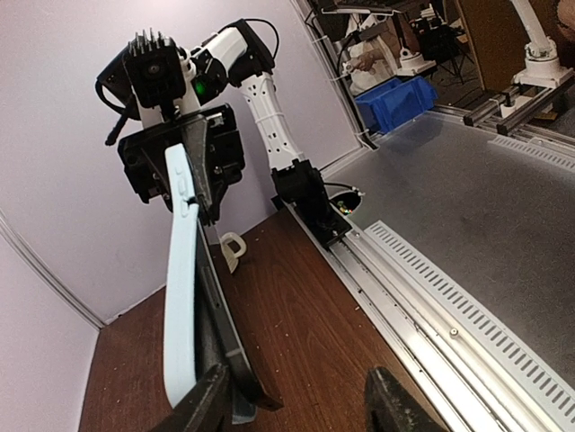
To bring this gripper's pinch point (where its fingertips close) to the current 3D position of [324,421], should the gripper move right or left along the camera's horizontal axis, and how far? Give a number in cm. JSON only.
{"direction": "right", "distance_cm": 3.5}

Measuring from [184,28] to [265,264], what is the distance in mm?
590

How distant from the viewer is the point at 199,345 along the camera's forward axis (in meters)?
0.096

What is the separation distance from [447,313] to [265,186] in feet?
1.890

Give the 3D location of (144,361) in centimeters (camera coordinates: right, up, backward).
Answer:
(-33.5, -30.1, -56.7)

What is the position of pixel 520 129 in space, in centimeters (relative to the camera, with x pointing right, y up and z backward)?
(52.8, 22.5, -55.1)

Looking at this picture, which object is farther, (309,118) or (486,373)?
(309,118)

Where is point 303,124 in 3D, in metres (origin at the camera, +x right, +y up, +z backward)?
(0.020, 0.267, -0.775)

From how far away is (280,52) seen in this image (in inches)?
26.67

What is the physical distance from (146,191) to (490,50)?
3118 mm

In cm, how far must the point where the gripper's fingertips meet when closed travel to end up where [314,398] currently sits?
31.4

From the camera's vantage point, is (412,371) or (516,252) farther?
(516,252)

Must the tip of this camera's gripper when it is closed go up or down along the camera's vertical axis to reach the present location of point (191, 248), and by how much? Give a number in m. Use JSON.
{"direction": "up", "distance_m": 0.044}

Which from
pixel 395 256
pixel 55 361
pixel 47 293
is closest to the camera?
pixel 395 256

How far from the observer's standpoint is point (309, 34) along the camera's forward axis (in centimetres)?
67.0

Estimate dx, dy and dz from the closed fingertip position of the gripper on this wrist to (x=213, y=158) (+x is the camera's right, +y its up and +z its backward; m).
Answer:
(-0.065, 0.105, -0.133)

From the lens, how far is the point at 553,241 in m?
0.327

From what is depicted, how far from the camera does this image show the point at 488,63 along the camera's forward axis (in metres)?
2.199

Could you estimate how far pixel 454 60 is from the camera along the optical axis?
319.4cm

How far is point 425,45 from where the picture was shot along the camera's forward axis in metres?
3.353

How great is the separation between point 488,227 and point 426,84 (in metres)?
0.578

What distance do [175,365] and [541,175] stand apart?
0.610m

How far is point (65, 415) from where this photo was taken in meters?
0.481

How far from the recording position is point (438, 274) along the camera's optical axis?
1.329ft

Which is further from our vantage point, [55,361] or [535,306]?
[55,361]

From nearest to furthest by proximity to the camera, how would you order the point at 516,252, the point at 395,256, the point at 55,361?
the point at 516,252 → the point at 395,256 → the point at 55,361

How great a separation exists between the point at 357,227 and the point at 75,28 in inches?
32.43
